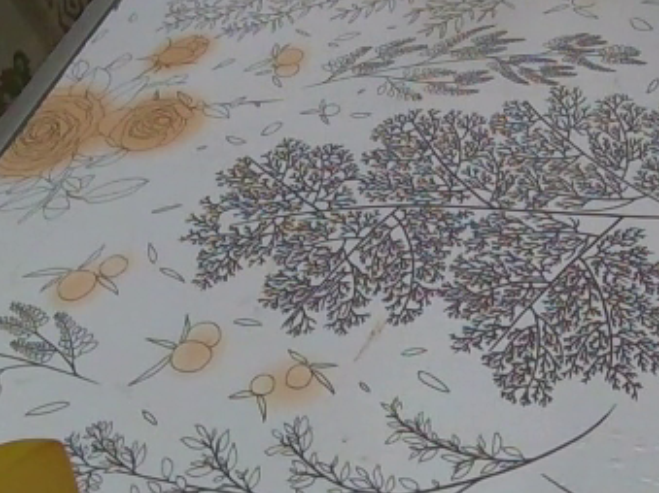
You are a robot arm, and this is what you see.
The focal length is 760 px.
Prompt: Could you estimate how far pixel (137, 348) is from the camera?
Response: Approx. 210 mm.

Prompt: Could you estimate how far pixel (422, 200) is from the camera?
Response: Approx. 216 mm.

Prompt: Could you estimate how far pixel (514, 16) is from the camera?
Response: Approx. 258 mm.

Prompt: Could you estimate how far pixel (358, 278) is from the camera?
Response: Approx. 205 mm.

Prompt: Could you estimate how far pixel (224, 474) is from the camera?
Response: Approx. 180 mm.

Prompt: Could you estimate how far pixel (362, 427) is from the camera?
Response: Approx. 178 mm.

